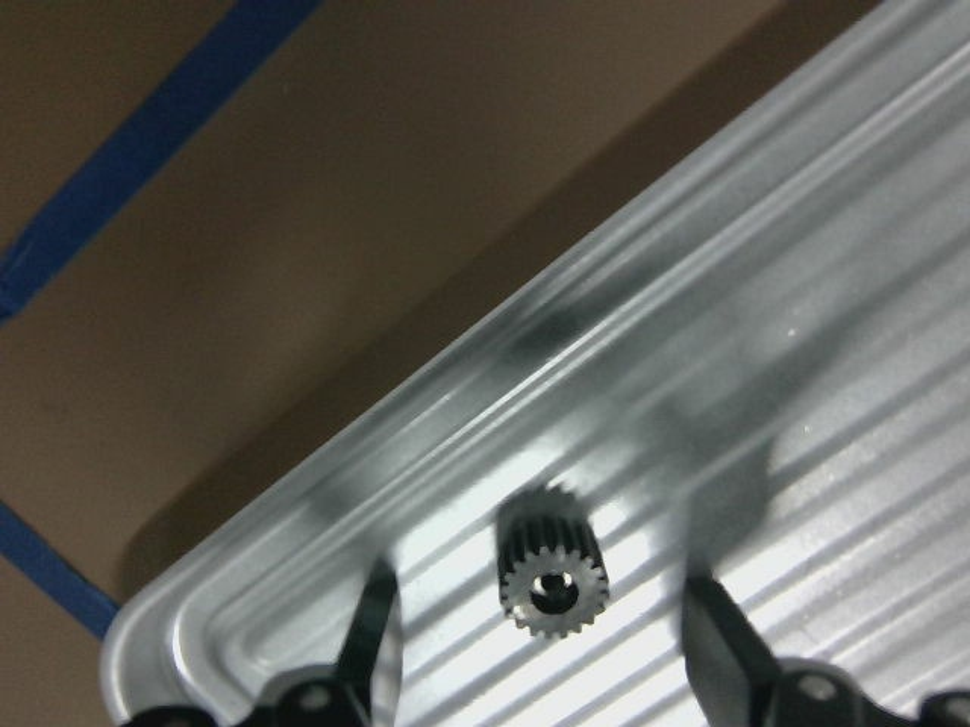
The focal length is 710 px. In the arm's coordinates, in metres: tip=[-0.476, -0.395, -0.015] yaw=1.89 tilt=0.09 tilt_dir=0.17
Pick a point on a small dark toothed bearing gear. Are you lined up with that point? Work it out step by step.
Small dark toothed bearing gear: pixel (553, 586)
Going straight down, the gripper lands at: (539, 617)
Gap right in the picture ≈ 0.002 m
Gap up in the picture ≈ 0.016 m
Picture right, in the arm's axes = (cos(yaw), sin(yaw)) = (cos(1.89), sin(1.89)) = (-0.314, 0.949)
Picture up, in the arm's axes = (-sin(yaw), cos(yaw)) = (-0.949, -0.314)
Move = gap right × picture right + gap up × picture up = 0.002 × (-0.314, 0.949) + 0.016 × (-0.949, -0.314) = (-0.016, -0.003) m
Goal = tip + move = (-0.476, -0.395) + (-0.016, -0.003) = (-0.492, -0.398) m
Distance to move = √((-0.016)² + (-0.003)²) = 0.016 m
Lined up (within 0.02 m)? 0.016 < 0.02, so yes
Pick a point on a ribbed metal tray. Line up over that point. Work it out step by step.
Ribbed metal tray: pixel (735, 370)
Going straight down, the gripper lands at: (539, 617)
Gap right in the picture ≈ 0.038 m
Gap up in the picture ≈ 0.059 m
Picture right, in the arm's axes = (cos(yaw), sin(yaw)) = (cos(1.89), sin(1.89)) = (-0.314, 0.949)
Picture up, in the arm's axes = (-sin(yaw), cos(yaw)) = (-0.949, -0.314)
Move = gap right × picture right + gap up × picture up = 0.038 × (-0.314, 0.949) + 0.059 × (-0.949, -0.314) = (-0.068, 0.018) m
Goal = tip + move = (-0.476, -0.395) + (-0.068, 0.018) = (-0.544, -0.377) m
Distance to move = √((-0.068)² + 0.018²) = 0.070 m
Lined up already (within 0.02 m)? 0.070 ≥ 0.02, so no
